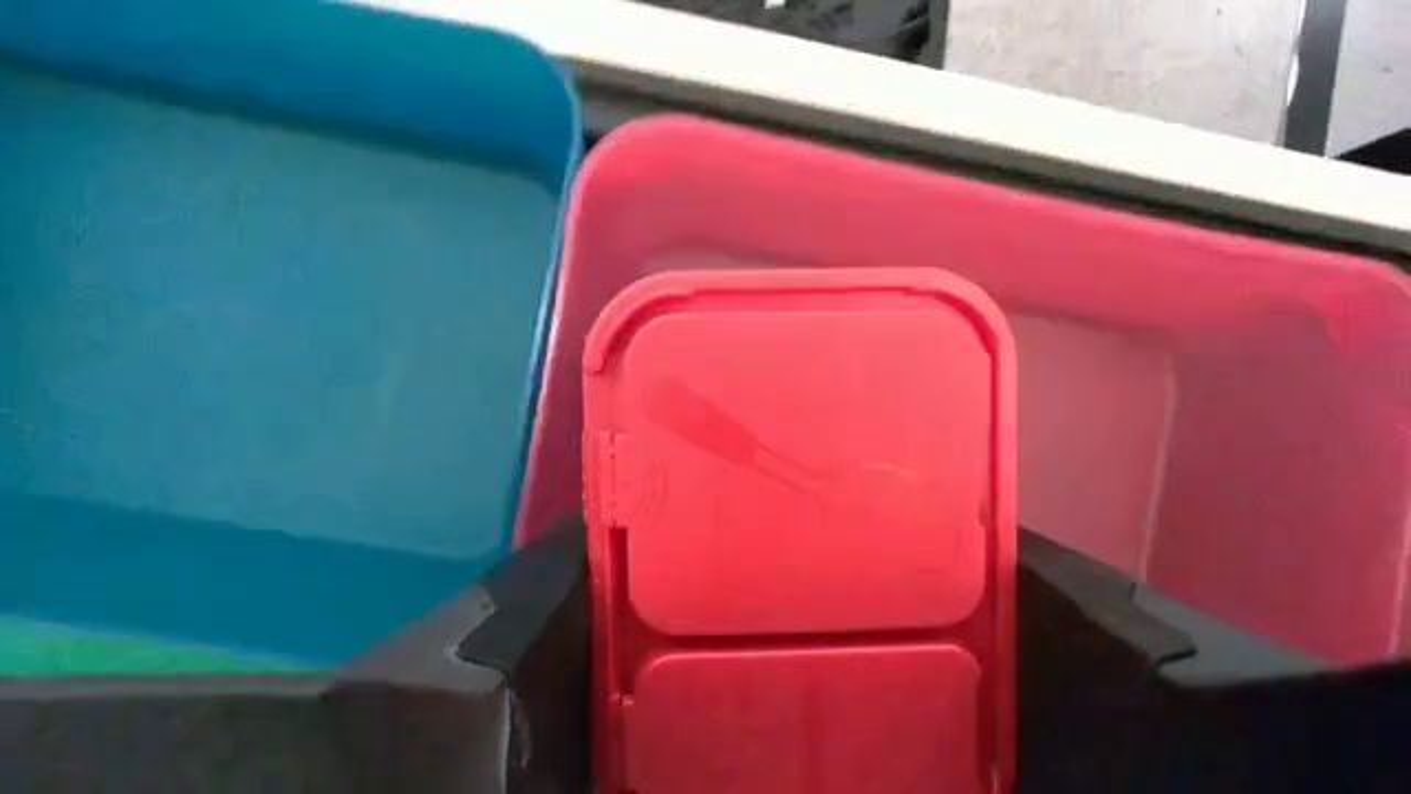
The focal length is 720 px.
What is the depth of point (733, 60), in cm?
20.8
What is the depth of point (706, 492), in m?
0.076
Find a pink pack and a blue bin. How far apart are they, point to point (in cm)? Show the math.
Pink pack: at (796, 497), depth ≈ 7.6 cm
Blue bin: at (243, 331), depth ≈ 20.0 cm
Offset in the image plane ≈ 14.4 cm
Depth offset = 20.0 - 7.6 = 12.4 cm
Straight-line distance = √(offset in the image plane² + depth offset²) = √(14.4² + 12.4²) = 19.0 cm
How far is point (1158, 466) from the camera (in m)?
0.219
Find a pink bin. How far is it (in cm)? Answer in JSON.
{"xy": [1235, 420], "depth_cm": 19.5}
